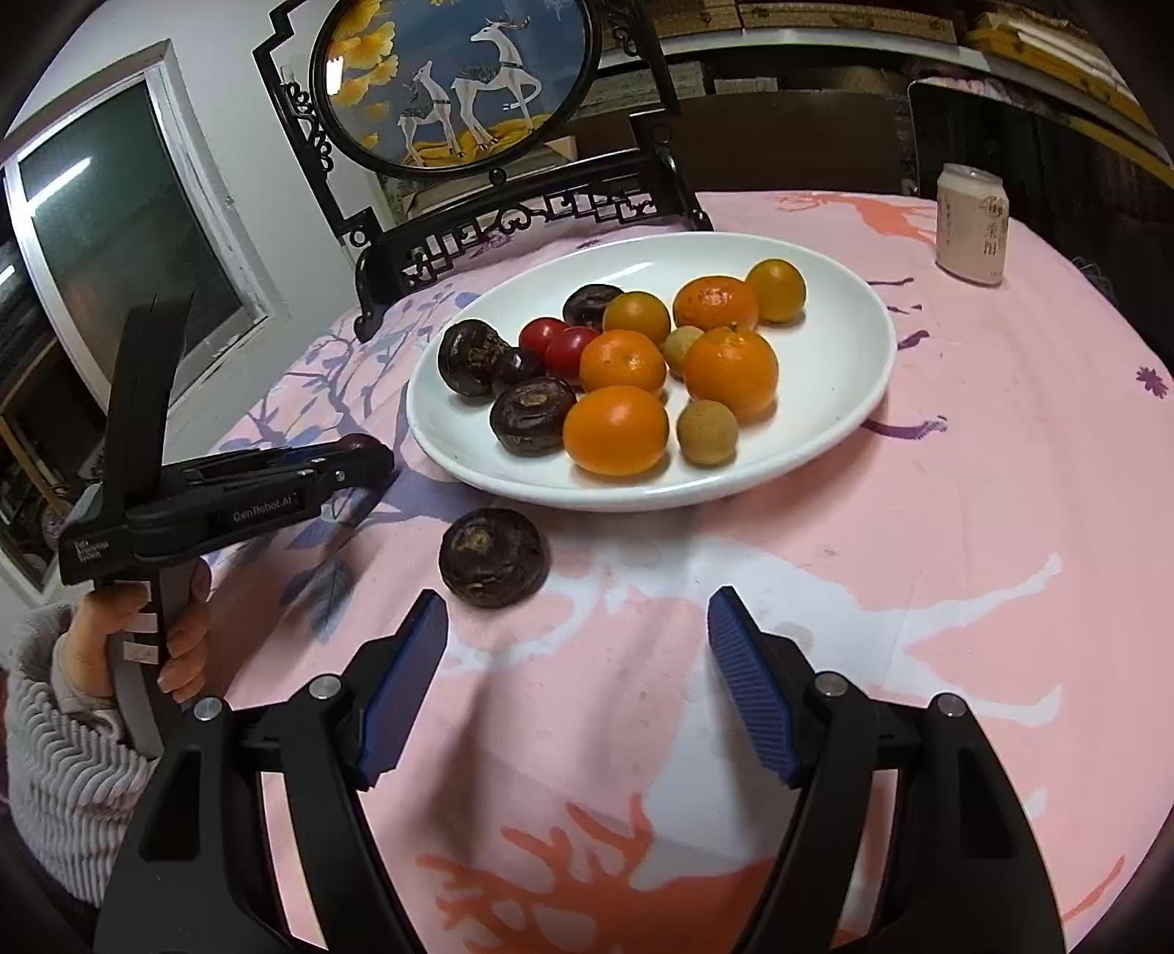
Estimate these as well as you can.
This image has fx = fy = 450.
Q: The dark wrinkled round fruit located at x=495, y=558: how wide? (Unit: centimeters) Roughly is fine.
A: 4 cm
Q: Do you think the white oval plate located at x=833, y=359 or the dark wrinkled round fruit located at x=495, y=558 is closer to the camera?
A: The dark wrinkled round fruit
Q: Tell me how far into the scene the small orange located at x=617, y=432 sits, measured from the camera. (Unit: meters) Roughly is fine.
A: 0.16 m
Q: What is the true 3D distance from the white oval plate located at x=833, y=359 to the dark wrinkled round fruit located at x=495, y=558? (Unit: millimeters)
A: 182 mm
